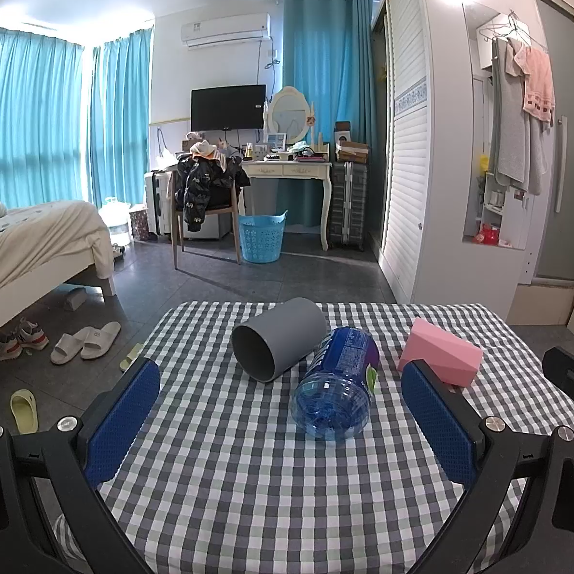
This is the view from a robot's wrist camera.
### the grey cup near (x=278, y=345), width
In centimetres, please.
It's about 7.0 centimetres across.

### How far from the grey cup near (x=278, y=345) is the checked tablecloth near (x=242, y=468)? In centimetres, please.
The distance is about 13.0 centimetres.

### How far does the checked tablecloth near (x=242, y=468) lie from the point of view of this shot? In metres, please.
It's roughly 0.215 metres from the lens.

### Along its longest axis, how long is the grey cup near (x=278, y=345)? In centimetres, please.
Estimated 11.8 centimetres.

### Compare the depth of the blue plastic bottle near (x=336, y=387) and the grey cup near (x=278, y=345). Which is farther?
The grey cup is further away.

